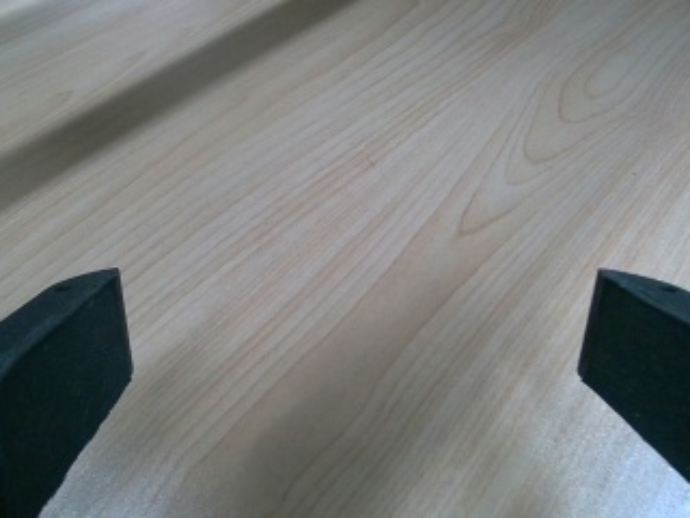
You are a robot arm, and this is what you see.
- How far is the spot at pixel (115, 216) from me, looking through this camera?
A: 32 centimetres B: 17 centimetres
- B
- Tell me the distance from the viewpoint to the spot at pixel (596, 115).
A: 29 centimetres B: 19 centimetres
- B
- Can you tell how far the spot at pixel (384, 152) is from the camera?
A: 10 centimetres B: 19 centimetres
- B
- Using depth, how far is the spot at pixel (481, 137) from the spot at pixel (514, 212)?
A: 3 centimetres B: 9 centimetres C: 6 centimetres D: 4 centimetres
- D
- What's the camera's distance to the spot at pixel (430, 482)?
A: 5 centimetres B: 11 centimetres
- B
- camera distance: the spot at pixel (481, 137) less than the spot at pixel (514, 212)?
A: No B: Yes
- A
